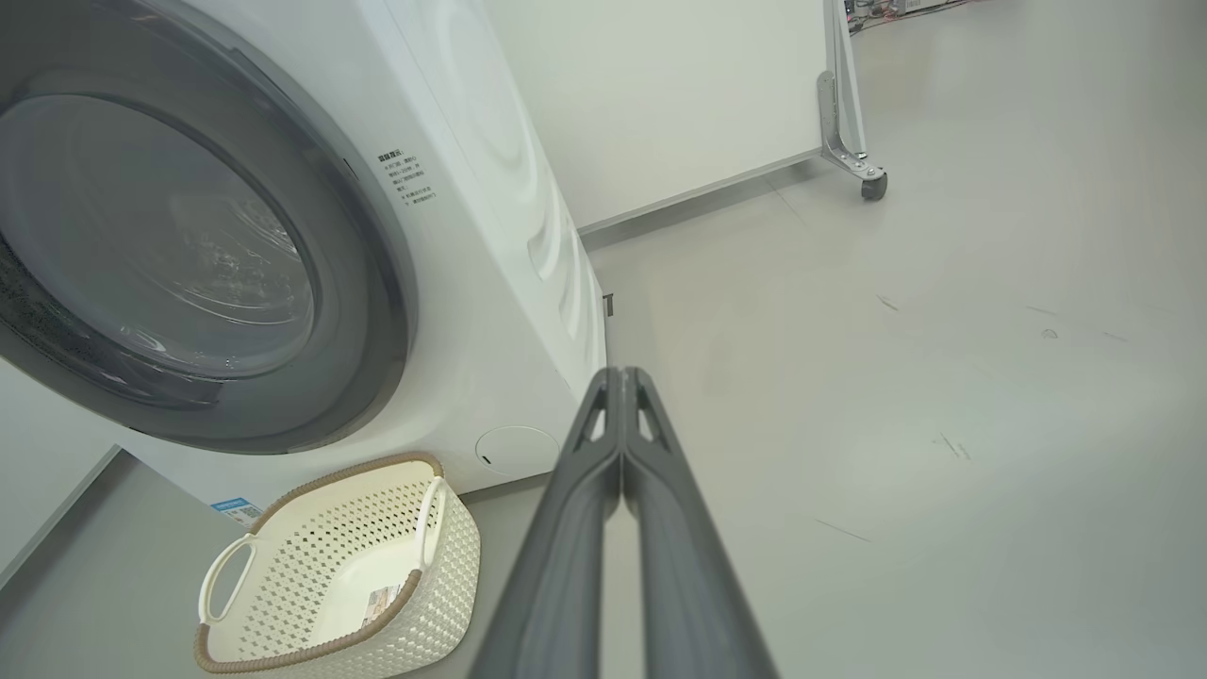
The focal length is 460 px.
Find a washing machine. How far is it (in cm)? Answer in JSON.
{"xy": [304, 293], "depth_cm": 48.5}
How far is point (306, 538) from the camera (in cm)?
63.5
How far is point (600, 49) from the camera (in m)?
0.877
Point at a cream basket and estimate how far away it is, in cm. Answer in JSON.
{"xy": [371, 531], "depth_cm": 66.2}
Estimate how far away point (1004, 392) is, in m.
0.555
